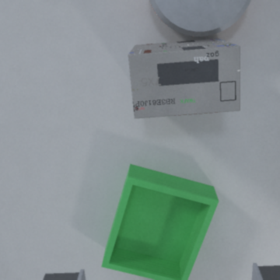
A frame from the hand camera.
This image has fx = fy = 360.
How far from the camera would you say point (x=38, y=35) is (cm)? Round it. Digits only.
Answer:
32
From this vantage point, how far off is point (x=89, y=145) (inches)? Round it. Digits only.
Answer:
14
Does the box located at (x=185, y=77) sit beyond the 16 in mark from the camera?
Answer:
No.
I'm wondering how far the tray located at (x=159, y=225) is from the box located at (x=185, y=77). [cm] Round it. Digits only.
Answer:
19
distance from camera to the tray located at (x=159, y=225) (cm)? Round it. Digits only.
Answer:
37
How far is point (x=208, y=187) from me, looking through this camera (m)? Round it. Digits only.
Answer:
0.35
